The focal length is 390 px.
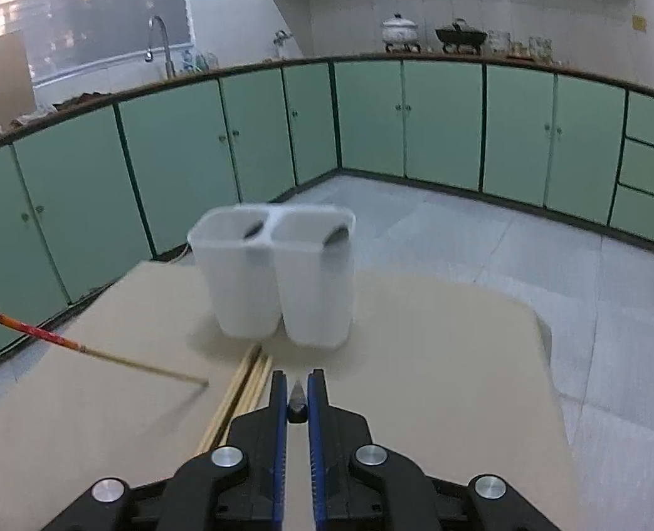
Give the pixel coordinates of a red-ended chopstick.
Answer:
[46, 335]

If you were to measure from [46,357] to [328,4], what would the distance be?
9.674ft

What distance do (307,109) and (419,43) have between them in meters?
0.94

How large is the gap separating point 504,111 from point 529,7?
0.83 meters

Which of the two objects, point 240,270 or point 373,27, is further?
point 373,27

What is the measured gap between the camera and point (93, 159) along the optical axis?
3.941ft

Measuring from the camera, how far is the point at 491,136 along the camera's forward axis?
1770mm

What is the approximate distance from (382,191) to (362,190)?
0.386ft

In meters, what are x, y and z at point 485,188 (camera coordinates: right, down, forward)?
(0.861, -0.418, 1.932)

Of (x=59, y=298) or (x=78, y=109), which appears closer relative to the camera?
(x=78, y=109)

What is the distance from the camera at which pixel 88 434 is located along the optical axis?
0.29 metres

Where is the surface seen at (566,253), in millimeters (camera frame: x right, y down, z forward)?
(1067, -62, 1471)

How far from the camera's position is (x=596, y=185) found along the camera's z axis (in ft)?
4.94

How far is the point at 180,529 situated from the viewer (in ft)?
0.17

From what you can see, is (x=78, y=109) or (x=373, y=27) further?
(x=373, y=27)

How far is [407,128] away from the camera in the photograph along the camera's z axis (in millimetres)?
2048

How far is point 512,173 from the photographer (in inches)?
70.35

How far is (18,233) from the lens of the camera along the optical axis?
40.39 inches
